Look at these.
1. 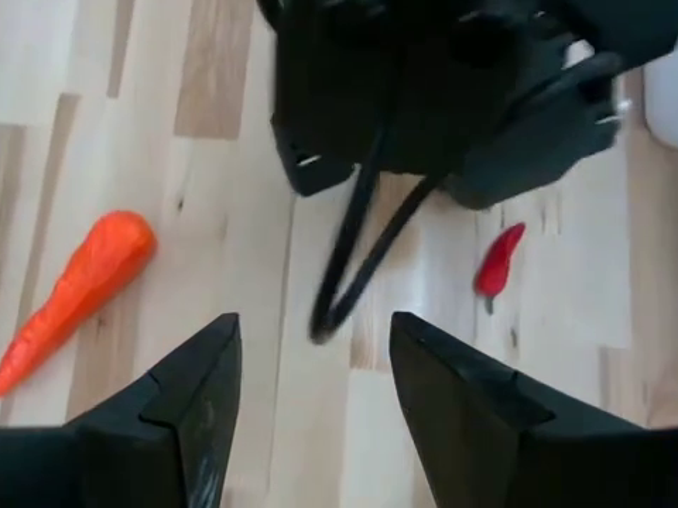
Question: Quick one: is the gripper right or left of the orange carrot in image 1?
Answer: right

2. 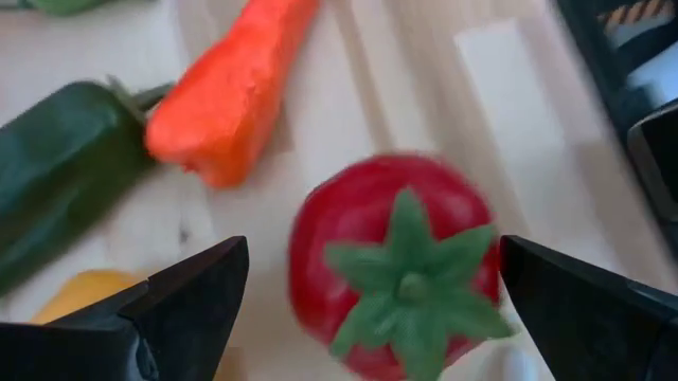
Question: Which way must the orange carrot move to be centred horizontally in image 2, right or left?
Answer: right

